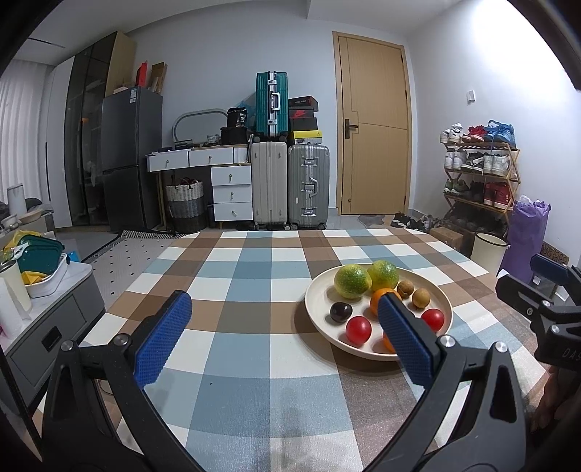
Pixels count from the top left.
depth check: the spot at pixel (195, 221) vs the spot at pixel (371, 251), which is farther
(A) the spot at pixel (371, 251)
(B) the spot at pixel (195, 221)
B
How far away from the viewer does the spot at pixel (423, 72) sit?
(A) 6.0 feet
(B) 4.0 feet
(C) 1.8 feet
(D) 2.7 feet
A
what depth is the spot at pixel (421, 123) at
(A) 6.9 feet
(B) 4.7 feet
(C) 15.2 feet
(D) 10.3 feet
A
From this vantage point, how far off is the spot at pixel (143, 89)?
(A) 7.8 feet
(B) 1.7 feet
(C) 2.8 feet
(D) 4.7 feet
D
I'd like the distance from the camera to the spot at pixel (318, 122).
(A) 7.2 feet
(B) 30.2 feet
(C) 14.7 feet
A
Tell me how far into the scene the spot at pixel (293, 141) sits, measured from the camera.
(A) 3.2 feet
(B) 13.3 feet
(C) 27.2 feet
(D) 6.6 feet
D
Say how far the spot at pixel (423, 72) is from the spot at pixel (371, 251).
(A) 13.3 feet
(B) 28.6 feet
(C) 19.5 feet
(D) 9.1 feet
D
